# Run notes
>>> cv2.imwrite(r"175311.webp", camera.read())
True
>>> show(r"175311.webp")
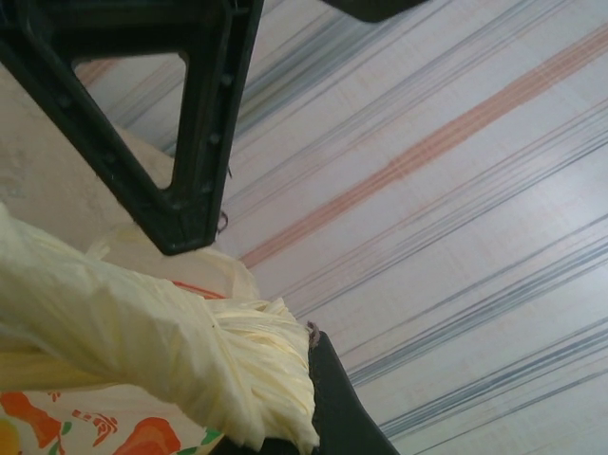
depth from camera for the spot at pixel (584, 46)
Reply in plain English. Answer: 579 mm, roughly.
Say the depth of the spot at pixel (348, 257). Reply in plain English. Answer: The camera is 635 mm from the spot at pixel (348, 257).
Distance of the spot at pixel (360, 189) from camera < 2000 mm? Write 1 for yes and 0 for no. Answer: 1
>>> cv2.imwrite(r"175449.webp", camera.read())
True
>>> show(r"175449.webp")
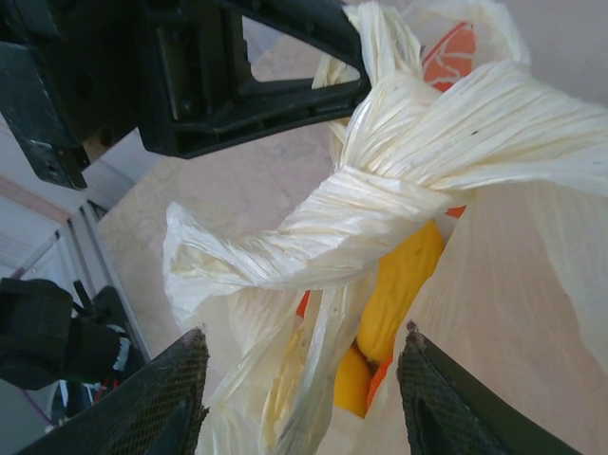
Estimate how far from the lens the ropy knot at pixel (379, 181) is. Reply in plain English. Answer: Approximately 93 mm.
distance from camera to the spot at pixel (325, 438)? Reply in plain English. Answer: Its depth is about 295 mm.
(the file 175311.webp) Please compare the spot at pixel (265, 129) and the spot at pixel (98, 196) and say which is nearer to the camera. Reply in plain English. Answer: The nearer one is the spot at pixel (98, 196).
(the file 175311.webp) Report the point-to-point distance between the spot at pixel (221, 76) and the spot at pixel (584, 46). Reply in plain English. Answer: 710 mm or so.
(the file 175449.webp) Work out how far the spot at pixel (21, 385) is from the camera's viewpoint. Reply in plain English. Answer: Close to 341 mm.
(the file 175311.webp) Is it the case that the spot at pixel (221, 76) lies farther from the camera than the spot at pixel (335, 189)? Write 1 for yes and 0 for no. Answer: 0
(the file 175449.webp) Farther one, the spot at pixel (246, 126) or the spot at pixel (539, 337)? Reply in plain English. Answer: The spot at pixel (539, 337) lies farther out.
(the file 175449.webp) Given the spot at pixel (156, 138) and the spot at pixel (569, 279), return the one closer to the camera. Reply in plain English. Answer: The nearer one is the spot at pixel (156, 138).
